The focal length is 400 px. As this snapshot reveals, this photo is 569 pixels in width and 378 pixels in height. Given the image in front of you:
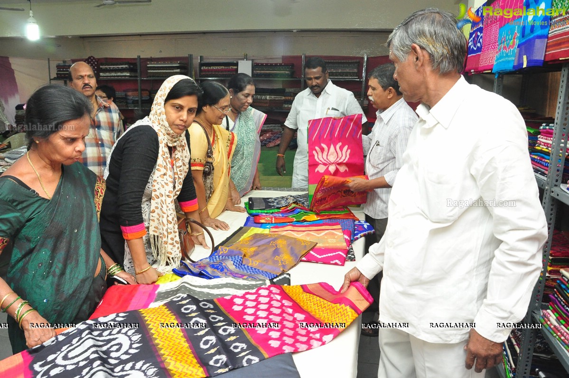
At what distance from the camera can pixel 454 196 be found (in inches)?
46.6

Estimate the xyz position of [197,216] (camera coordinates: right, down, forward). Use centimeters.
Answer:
(-50, 16, 232)

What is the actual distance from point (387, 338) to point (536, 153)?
1150 millimetres

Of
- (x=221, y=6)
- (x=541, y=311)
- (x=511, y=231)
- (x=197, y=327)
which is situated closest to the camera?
(x=511, y=231)

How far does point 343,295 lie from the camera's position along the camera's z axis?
154 centimetres

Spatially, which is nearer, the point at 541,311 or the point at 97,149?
the point at 541,311

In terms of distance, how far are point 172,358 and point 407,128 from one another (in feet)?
6.15

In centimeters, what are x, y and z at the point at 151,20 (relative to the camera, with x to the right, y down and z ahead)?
(-222, -281, 670)

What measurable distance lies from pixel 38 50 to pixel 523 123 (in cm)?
908

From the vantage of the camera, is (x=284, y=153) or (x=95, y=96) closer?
(x=95, y=96)

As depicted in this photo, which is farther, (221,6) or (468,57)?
(221,6)

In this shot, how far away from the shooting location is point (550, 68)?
80.6 inches

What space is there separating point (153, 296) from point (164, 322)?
304mm

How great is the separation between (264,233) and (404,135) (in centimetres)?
102

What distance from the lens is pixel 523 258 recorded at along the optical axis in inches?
43.0

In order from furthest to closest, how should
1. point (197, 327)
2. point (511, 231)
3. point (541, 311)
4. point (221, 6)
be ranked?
point (221, 6), point (541, 311), point (197, 327), point (511, 231)

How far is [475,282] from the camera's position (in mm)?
1240

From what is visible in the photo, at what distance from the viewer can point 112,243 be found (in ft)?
6.16

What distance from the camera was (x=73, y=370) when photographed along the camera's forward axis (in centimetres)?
107

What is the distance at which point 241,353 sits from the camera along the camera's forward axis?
3.99 feet

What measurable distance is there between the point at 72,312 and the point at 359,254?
1419 millimetres

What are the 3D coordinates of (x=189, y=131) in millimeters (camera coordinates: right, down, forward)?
(-579, -353, 2451)

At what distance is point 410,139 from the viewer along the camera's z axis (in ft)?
4.78
